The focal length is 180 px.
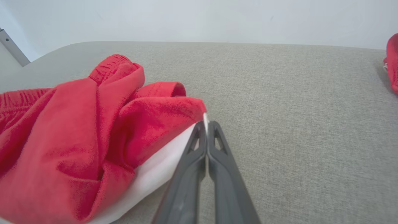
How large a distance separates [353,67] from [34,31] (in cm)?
115.2

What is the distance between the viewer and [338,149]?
142mm

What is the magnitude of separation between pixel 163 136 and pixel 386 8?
486 millimetres

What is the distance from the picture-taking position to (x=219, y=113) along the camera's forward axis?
19.4cm

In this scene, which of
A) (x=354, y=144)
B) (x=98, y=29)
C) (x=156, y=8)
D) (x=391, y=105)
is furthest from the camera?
(x=98, y=29)

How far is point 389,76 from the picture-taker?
177 millimetres

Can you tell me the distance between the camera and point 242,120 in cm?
18.1

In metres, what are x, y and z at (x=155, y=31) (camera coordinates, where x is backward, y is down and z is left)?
(-0.575, -0.252, 0.134)

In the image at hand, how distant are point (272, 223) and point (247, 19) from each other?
0.449 meters

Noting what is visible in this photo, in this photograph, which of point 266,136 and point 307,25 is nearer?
point 266,136

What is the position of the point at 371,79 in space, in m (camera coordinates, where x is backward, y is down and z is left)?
(-0.194, -0.038, -0.202)

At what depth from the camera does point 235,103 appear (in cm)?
20.1

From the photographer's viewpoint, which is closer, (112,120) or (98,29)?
(112,120)

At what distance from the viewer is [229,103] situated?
202mm

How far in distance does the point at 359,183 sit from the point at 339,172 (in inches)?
0.53

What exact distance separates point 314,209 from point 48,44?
1.125 metres

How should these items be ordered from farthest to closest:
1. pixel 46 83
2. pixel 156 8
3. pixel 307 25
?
pixel 156 8
pixel 307 25
pixel 46 83

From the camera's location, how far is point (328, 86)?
0.197 metres

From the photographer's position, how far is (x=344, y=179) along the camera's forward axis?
0.413 ft

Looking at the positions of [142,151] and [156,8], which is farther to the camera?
[156,8]

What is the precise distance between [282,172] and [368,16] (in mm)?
420

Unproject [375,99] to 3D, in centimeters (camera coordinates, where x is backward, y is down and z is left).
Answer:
(-17.2, -1.3, -18.3)

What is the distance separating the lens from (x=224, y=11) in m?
0.451
